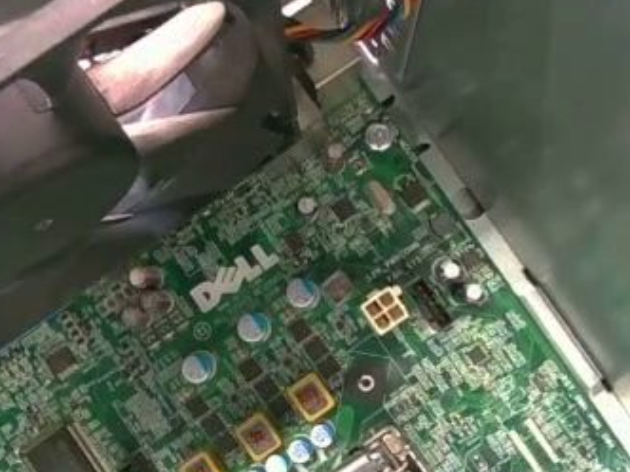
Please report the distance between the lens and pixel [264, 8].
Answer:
104 millimeters.
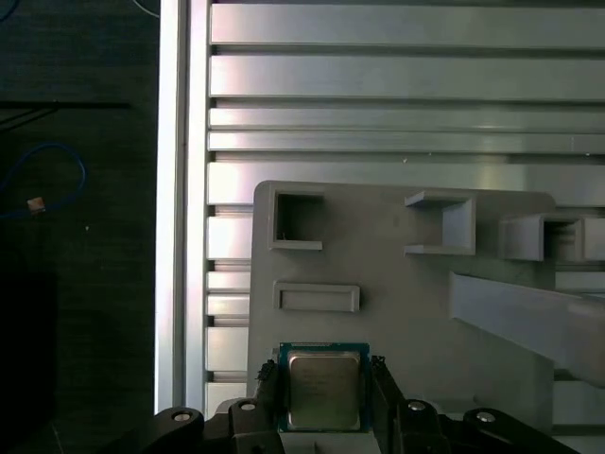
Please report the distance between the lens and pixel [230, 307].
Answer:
270 millimeters.
